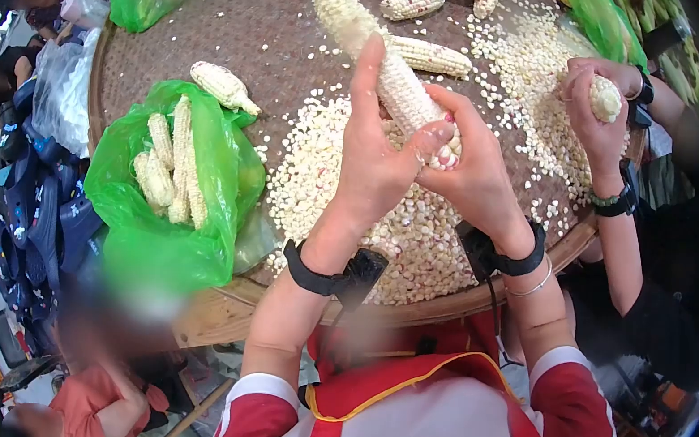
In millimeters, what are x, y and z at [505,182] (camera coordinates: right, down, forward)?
(127, -29, 195)

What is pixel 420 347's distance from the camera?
339 mm

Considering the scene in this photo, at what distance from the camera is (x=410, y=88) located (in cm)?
18.0

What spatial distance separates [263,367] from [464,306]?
0.847 feet

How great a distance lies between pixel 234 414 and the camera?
18.6cm

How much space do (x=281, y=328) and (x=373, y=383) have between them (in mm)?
113

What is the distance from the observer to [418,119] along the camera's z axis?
0.190 metres

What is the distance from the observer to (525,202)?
0.342m

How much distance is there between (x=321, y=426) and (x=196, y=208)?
0.309 metres

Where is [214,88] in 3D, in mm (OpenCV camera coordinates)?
(-202, -201, 349)

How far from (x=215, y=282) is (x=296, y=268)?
0.117 m

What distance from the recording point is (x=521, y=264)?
21.6cm

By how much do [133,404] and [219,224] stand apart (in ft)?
2.431

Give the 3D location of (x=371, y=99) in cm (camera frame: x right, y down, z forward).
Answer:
(1.6, -7.8, 16.9)

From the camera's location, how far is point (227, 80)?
1.145 ft

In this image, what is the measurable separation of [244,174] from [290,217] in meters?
0.090

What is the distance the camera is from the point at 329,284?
251 millimetres

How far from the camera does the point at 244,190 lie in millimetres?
357
